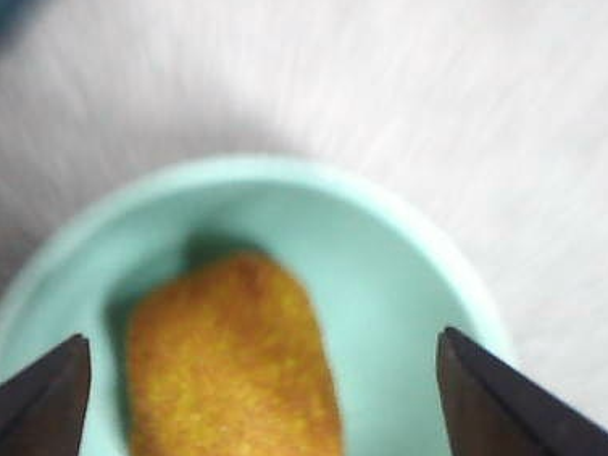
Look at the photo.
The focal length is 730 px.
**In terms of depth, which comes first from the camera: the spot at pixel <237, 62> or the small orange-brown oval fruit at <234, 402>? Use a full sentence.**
Between the spot at pixel <237, 62> and the small orange-brown oval fruit at <234, 402>, the lens is nearest to the small orange-brown oval fruit at <234, 402>.

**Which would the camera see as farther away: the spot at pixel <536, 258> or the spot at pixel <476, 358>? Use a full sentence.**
Comparing how far the spot at pixel <536, 258> and the spot at pixel <476, 358> are from the camera, the farther is the spot at pixel <536, 258>.

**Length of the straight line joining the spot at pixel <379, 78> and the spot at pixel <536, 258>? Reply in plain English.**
Straight-line distance, the spot at pixel <379, 78> to the spot at pixel <536, 258>: 7.5 centimetres.

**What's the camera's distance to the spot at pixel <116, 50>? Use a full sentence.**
Relative to the camera, the spot at pixel <116, 50> sits at a depth of 21.4 centimetres.

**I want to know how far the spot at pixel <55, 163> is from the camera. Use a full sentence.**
The camera sees the spot at pixel <55, 163> at a depth of 20.9 centimetres.

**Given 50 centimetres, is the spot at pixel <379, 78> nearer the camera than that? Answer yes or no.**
Yes.

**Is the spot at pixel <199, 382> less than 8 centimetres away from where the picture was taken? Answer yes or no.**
No.

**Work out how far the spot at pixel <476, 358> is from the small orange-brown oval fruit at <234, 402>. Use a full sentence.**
The 3D distance between the spot at pixel <476, 358> and the small orange-brown oval fruit at <234, 402> comes to 7.3 centimetres.

